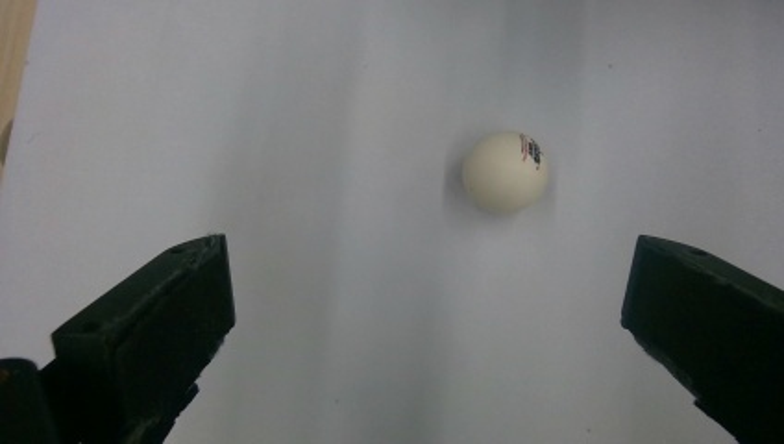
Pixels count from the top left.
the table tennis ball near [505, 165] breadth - 3.8 centimeters
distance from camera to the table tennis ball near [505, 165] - 18.1 centimeters
